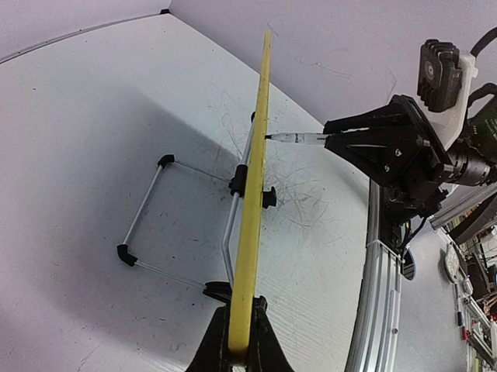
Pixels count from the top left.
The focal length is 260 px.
In image coordinates where y increases downward, which object has the bigger y value: the yellow strip at [244, 287] or the marker at [309, 139]?
The yellow strip.

If you spun the picture half a turn, which of the marker at [309, 139] or the yellow strip at [244, 287] would sit lower in the frame?
The marker.

Which direction, right or left, do you sweep the marker at [309, 139] to get it farther from the gripper, as the camera sees it?
Right.

With +z pointing forward from the camera, does the marker at [309, 139] have the lesser z coordinate compared with the yellow strip at [244, 287]?
No.

